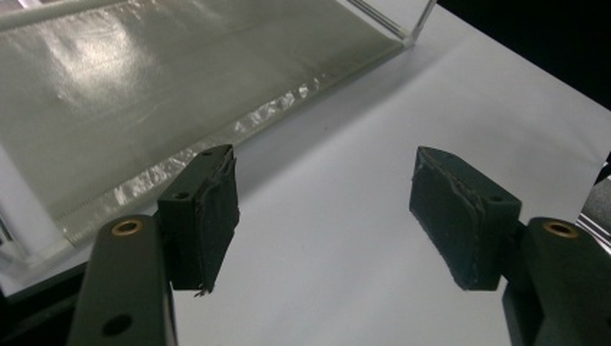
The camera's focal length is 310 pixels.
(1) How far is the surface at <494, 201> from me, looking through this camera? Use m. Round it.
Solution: The depth is 0.07 m.
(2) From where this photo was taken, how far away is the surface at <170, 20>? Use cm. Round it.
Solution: Looks like 36 cm.
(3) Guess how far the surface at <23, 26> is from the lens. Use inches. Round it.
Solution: Around 12 in.
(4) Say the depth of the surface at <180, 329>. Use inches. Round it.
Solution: Maybe 8 in.
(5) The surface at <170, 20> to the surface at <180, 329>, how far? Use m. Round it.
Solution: Roughly 0.33 m in a straight line.
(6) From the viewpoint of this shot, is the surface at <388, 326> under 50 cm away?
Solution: yep
